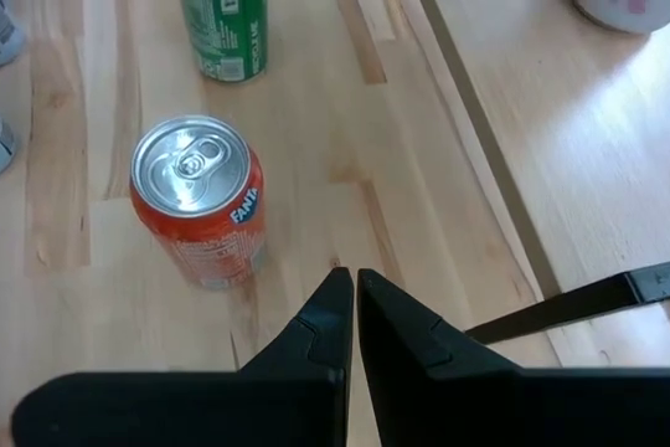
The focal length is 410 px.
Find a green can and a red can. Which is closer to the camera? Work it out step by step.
Green can: pixel (228, 22), depth ≈ 29.0 cm
Red can: pixel (195, 169), depth ≈ 18.8 cm
Depths: 18.8 < 29.0
Closer to the camera: red can
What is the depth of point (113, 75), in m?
0.346
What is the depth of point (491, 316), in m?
0.303
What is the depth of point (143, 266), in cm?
28.7
